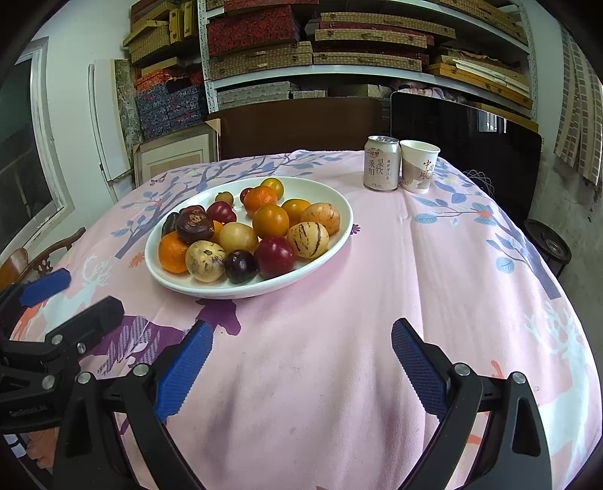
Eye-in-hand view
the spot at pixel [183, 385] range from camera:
2.9 inches
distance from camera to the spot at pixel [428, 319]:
6.9 inches
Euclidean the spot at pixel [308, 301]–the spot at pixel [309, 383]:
3.1 inches
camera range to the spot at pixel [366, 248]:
10.3 inches
